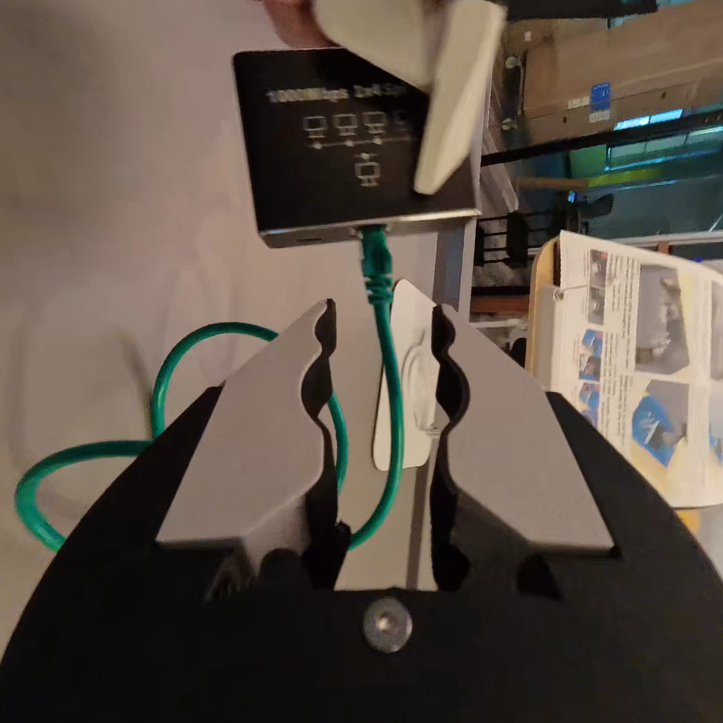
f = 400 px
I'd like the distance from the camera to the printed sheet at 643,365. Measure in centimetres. Roughly 43.4 cm.
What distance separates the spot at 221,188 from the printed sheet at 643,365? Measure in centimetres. That's roughly 45.6 cm.
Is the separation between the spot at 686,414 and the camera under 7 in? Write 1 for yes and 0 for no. 0
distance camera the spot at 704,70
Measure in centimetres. 271.4 cm or so.
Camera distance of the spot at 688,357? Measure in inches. It's about 17.7 in away.
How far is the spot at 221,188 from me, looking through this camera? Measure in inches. Depth: 10.3 in.
